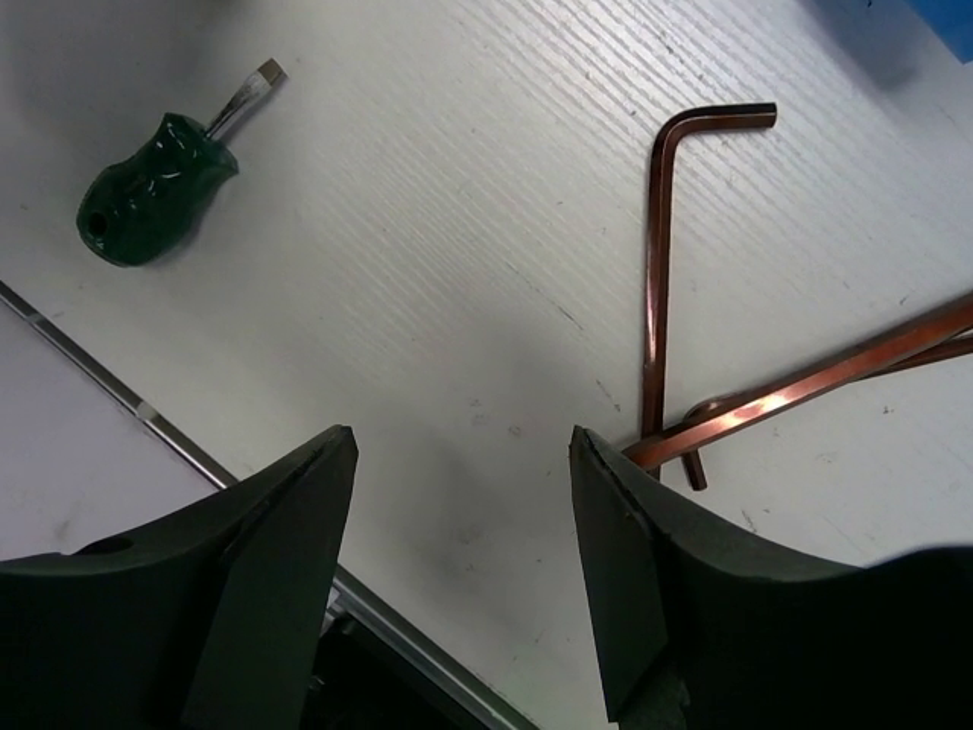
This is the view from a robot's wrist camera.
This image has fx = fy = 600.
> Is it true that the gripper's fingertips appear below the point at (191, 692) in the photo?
no
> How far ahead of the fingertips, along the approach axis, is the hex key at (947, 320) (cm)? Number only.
5.8
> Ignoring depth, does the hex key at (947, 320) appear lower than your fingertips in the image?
no
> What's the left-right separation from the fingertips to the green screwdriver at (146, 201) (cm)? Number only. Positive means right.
-11.7
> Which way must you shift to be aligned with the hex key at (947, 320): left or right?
right
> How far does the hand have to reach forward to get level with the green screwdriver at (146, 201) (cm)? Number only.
10.1
